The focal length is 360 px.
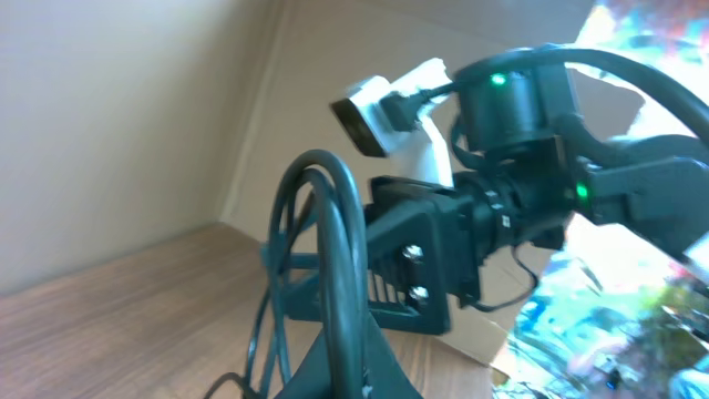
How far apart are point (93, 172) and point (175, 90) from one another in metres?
0.208

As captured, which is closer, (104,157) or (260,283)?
(104,157)

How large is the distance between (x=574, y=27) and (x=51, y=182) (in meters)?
0.942

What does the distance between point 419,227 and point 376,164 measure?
689mm

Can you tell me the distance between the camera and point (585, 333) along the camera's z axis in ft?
7.436

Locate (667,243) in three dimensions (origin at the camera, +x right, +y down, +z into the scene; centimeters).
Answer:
(18.4, 2.5, 20.9)

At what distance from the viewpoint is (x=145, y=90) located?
24.78 inches

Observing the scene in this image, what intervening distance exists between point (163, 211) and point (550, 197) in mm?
790

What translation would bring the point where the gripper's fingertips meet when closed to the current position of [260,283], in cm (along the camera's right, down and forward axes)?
(-21.6, 15.6, 72.8)

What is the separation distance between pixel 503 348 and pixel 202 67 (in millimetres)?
976

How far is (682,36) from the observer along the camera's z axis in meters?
1.766

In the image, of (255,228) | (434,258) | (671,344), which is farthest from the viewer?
(671,344)

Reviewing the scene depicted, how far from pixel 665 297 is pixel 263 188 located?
94.66 inches

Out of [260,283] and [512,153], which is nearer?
[512,153]

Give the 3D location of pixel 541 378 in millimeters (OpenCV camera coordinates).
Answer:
(1211, 1159, 2314)

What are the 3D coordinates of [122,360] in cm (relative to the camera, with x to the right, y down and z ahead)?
(-34.2, 23.5, 52.1)

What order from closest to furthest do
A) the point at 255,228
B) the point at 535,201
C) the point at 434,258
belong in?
the point at 434,258 → the point at 535,201 → the point at 255,228

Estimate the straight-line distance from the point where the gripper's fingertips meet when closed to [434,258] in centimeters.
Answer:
8.7

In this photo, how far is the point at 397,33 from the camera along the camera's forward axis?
0.778 m

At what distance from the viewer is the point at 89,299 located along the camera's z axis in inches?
23.53

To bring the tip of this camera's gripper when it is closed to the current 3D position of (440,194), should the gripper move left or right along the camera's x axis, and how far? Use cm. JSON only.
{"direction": "right", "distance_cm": 4.6}

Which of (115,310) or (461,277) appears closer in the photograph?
(461,277)

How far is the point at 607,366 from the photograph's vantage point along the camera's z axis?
7.158 ft

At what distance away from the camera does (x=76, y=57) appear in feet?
1.665

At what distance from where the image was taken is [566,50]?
0.723 feet

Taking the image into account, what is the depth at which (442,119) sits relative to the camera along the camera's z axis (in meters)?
0.732

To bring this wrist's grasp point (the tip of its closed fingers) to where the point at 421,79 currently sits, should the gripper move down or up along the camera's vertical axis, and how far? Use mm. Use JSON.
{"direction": "up", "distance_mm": 102}
